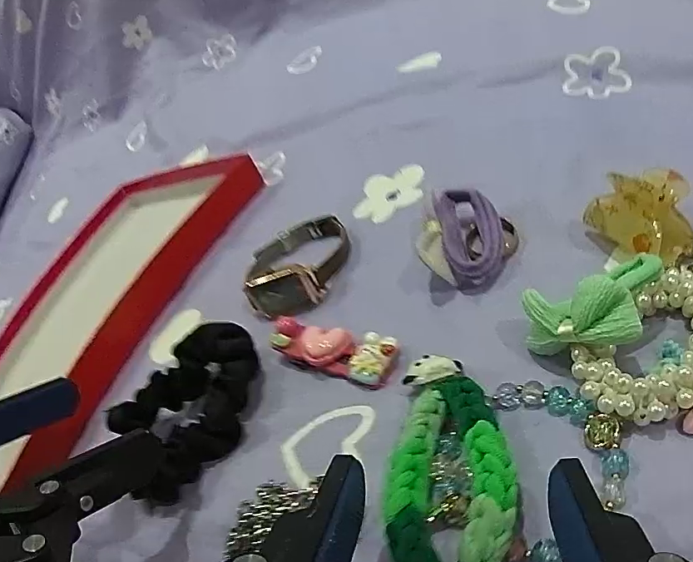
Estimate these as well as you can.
> Would the pink hair clip near (x=338, y=352) be farther from the viewpoint than the green bow near (x=608, y=339)? Reply YES or NO.
YES
> How far off is the point at (x=61, y=504) from whoever took this picture in mm?
roughly 126mm
> What's the distance to the empty red-rimmed tray near (x=51, y=298) from the camera position in mm?
roughly 430mm
> If I'm looking through this camera, how far away is the point at (x=157, y=38) in mm?
roughly 566mm
